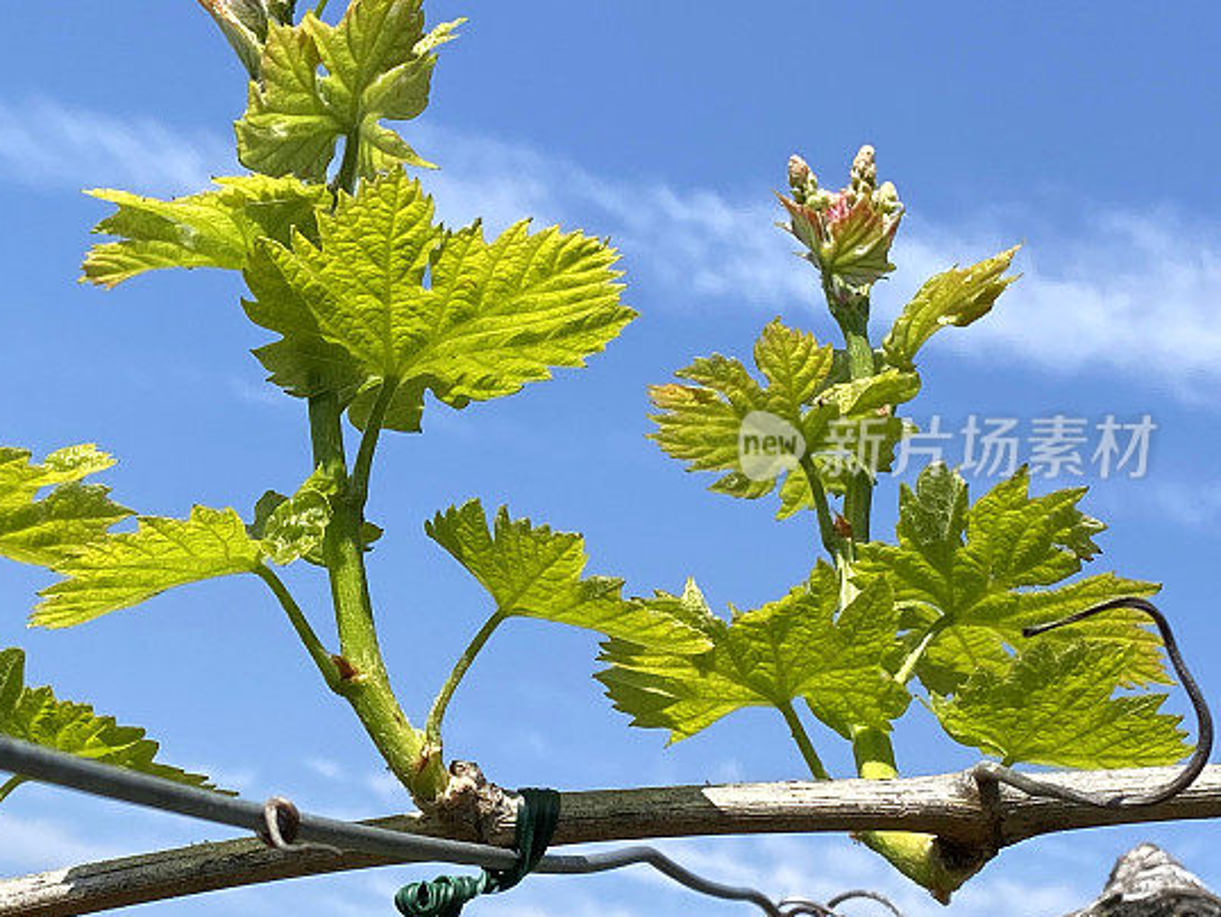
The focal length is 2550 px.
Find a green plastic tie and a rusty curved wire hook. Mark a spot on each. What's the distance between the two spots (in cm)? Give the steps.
Green plastic tie: pixel (489, 881), depth ≈ 40.6 cm
Rusty curved wire hook: pixel (1120, 795), depth ≈ 40.8 cm
Offset in the image plane ≈ 10.2 cm
Depth offset = 40.8 - 40.6 = 0.2 cm
Total distance = sqrt(offset in the image plane^2 + depth offset^2) = sqrt(10.2^2 + 0.2^2) = 10.2 cm
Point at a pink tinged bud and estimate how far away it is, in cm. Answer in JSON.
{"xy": [239, 14], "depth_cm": 44.0}
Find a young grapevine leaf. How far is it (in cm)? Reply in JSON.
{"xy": [427, 300], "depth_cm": 39.7}
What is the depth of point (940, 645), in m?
0.447
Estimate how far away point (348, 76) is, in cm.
41.9
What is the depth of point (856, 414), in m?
0.450
